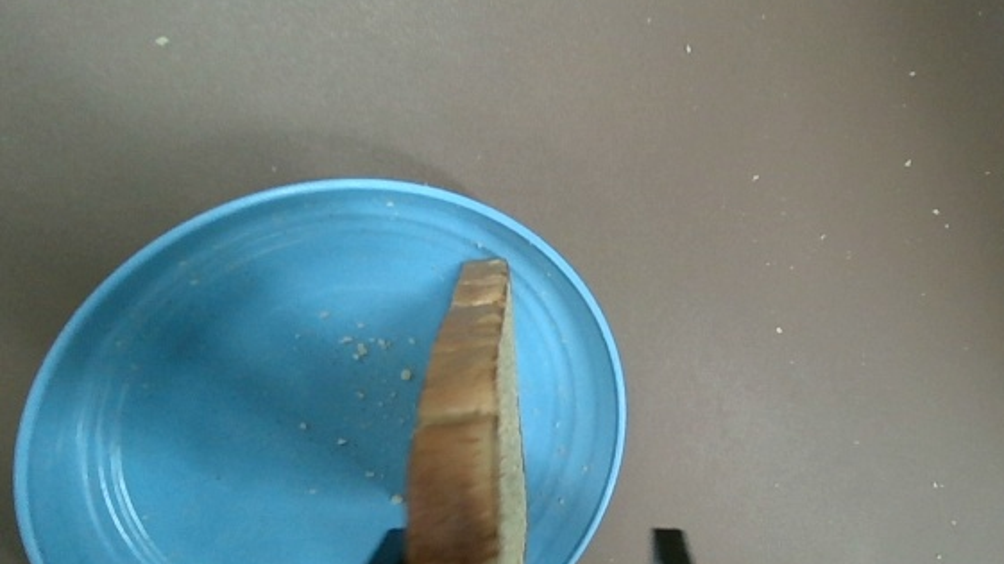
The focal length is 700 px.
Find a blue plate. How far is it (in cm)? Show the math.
Location: (215, 437)
Edge pixels: (14, 450), (621, 374)
Span in the image = √((621 − 14)² + (450 − 374)²) = 612 px
Actual span ≈ 19.4 cm
Depth = focal length × actual span ÷ span in the image = 700 × 19.4 ÷ 612 = 22.2 cm
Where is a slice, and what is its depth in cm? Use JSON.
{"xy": [466, 473], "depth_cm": 13.6}
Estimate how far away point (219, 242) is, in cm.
21.3
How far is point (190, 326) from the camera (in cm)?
22.2
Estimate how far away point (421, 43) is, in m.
0.236
